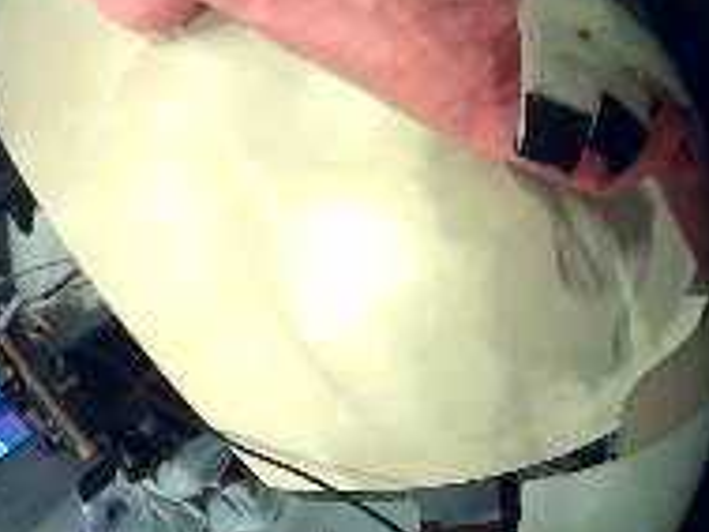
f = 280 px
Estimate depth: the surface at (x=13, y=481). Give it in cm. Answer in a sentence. The surface at (x=13, y=481) lies at roughly 52.9 centimetres from the camera.
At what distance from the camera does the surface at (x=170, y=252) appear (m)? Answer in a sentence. Measured from the camera, the surface at (x=170, y=252) is 0.167 metres away.
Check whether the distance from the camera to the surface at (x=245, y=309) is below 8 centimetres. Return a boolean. False
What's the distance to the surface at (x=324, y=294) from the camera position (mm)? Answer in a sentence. From the lens, the surface at (x=324, y=294) is about 158 millimetres away.
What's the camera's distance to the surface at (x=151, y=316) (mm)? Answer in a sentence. From where the picture was taken, the surface at (x=151, y=316) is about 200 millimetres away.
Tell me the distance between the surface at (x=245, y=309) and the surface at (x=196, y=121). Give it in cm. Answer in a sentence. distance from the surface at (x=245, y=309) to the surface at (x=196, y=121) is roughly 12.0 centimetres
